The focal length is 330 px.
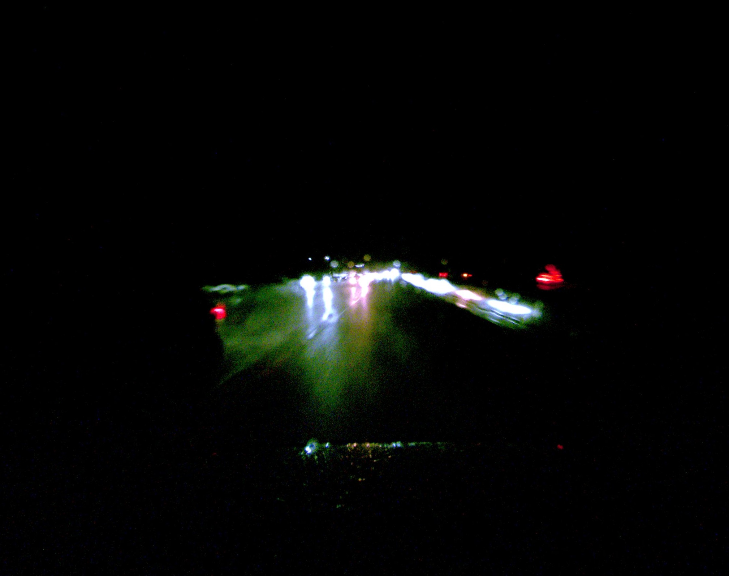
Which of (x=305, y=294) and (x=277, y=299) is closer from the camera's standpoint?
(x=277, y=299)

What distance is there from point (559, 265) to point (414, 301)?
65884 mm

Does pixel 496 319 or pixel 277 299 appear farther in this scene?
pixel 277 299

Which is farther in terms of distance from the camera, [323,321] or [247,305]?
[247,305]

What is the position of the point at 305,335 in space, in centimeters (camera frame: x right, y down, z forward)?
(-160, 127, 916)

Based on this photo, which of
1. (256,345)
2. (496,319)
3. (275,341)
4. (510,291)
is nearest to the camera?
(256,345)

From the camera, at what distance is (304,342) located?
816 cm

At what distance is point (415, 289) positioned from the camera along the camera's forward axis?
2635cm

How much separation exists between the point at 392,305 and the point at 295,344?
845cm

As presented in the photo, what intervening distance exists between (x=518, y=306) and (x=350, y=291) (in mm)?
21342

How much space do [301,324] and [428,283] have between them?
16.4m

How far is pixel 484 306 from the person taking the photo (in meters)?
10.3

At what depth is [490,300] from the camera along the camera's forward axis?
9736mm

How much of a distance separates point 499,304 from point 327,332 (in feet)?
15.9

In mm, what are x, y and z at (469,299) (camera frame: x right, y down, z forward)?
(3990, 437, 12248)

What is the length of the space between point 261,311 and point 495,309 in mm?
10636

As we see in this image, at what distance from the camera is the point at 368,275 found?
38241 millimetres

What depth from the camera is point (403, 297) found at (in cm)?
2008

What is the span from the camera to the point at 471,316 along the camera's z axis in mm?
11428

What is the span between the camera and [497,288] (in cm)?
1582

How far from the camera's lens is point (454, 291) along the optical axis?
15.1 meters

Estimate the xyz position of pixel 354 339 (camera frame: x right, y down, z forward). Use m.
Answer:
(-0.25, 1.27, 8.23)

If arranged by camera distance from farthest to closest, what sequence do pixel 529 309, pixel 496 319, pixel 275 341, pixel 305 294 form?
1. pixel 305 294
2. pixel 496 319
3. pixel 275 341
4. pixel 529 309
